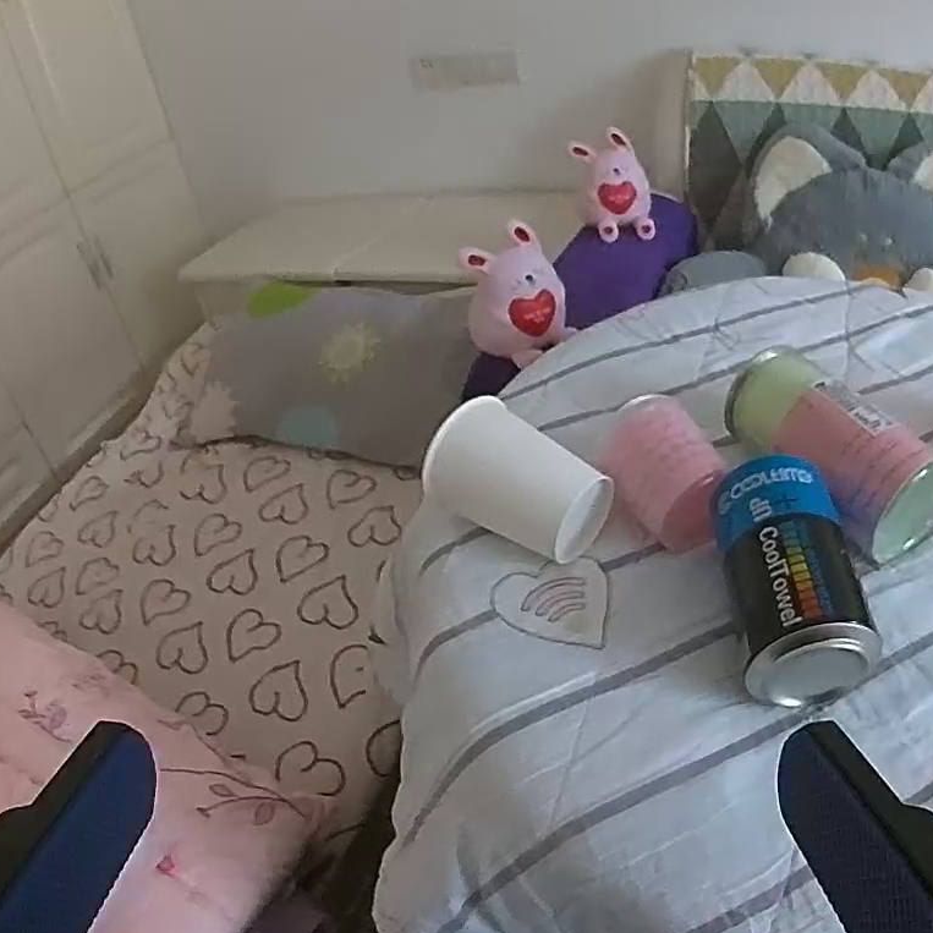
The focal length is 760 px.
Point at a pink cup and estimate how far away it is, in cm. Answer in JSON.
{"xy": [663, 470], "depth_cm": 38.4}
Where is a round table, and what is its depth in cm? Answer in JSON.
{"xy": [905, 747], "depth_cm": 28.8}
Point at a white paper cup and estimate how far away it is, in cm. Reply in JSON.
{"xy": [514, 479], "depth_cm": 39.5}
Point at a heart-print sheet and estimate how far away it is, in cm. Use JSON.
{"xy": [223, 588], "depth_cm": 108.3}
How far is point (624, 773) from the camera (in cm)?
31.5
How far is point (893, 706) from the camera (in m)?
0.305
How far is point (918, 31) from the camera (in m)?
0.909
